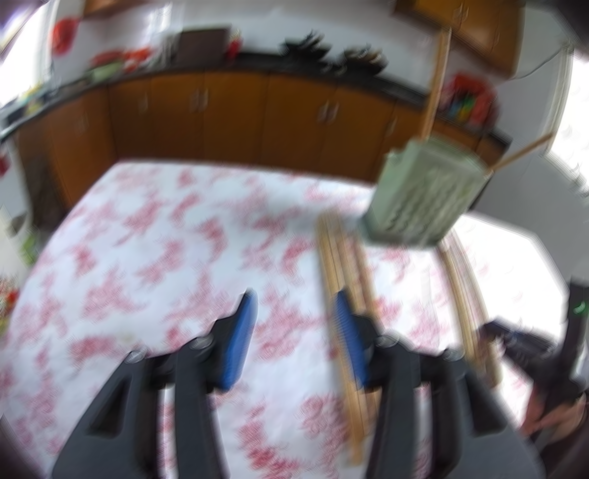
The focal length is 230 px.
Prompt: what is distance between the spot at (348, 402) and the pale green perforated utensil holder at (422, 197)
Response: About 22.6 cm

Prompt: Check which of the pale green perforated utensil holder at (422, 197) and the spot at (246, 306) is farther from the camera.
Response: The pale green perforated utensil holder at (422, 197)

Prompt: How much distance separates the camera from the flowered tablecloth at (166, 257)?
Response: About 21.7 cm

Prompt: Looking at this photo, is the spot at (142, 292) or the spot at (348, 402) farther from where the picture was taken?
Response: The spot at (142, 292)

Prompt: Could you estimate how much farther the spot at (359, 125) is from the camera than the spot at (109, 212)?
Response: About 101.2 cm

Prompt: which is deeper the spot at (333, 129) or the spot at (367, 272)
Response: The spot at (333, 129)

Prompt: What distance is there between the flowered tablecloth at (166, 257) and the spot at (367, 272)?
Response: About 22.1 cm

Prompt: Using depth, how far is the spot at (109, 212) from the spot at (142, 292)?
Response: About 15.5 cm

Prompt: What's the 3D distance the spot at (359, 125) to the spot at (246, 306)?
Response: About 142.9 cm

